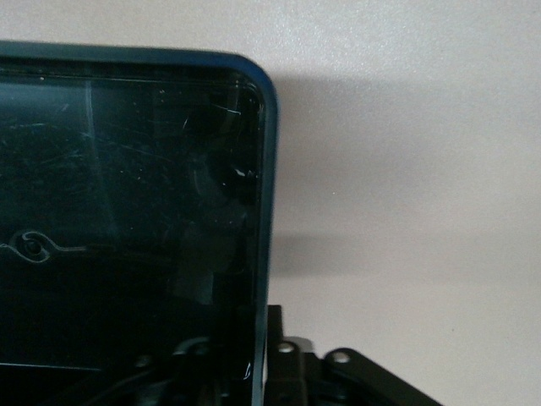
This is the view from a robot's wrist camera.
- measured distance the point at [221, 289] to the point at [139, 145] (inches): 4
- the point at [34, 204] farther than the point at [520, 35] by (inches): 1
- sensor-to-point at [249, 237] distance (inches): 8
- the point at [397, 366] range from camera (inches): 10
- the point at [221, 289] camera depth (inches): 8
